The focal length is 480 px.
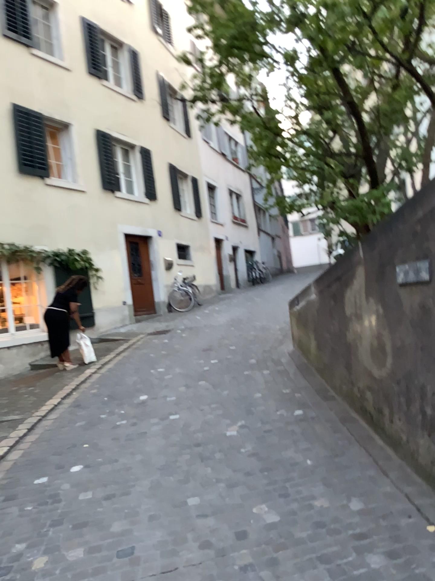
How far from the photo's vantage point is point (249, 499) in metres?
2.94

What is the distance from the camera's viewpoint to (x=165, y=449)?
3900 mm

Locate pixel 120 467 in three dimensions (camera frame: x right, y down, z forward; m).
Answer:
(-0.74, 1.41, 3.69)

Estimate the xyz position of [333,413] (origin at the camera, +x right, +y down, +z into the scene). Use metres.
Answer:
(0.99, 1.10, 4.08)

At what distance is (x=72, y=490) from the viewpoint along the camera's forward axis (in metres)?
3.42

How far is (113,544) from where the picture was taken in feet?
8.68

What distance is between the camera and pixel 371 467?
10.1ft

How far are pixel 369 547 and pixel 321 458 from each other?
39.6 inches

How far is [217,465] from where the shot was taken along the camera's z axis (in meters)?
3.47

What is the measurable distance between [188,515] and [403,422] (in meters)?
1.47

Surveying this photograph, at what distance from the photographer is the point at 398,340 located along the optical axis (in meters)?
3.08

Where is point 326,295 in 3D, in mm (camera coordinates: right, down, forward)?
(1096, 109, 4781)

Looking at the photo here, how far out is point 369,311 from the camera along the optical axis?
361 centimetres

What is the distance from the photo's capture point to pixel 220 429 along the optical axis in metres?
4.16

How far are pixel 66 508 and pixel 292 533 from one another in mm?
1557
